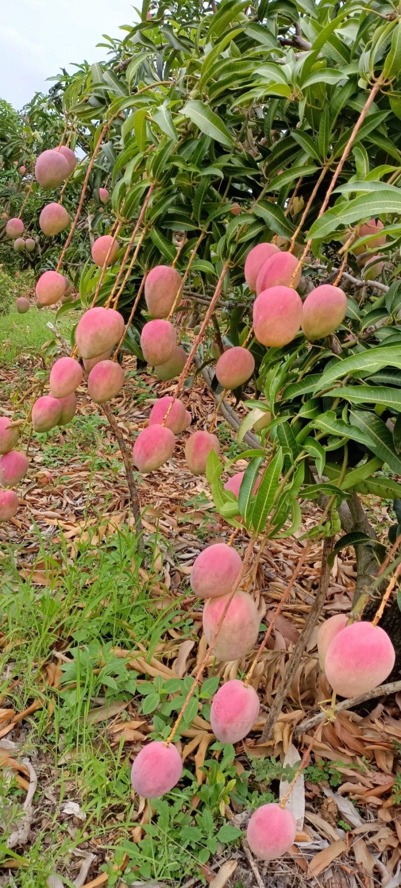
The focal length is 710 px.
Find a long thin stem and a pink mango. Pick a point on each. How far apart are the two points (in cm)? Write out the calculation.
Long thin stem: pixel (341, 166), depth ~ 100.0 cm
Pink mango: pixel (358, 659), depth ~ 98.5 cm
Gap across the image ~ 68.6 cm
Depth gap = 100.0 - 98.5 = 1.5 cm
Straight-line distance = sqrt(gap across the image**2 + depth gap**2) = sqrt(68.6**2 + 1.5**2) = 68.6 cm
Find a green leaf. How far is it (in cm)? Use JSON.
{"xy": [267, 492], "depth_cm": 105.6}
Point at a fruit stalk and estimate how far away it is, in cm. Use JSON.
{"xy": [210, 644], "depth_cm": 104.0}
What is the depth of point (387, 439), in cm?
109.1
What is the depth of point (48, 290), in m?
1.523
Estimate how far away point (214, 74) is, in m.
1.291
